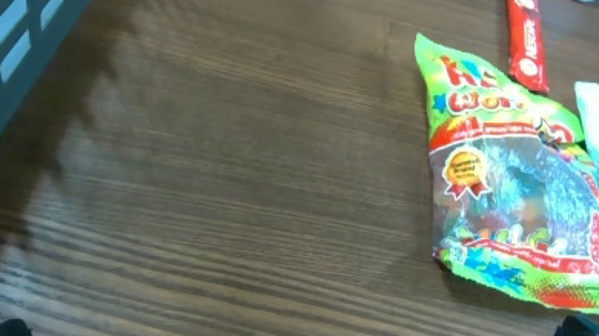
[request] What is the real-world size of the packet @ [527, 238] at its longest? [mm] Roughly is fine. Answer in JSON.
[reply] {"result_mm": 183}
[request] Looking at this photo, what's the depth of the packet @ [527, 238]? [mm] Roughly is fine. Answer in JSON.
[reply] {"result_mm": 270}
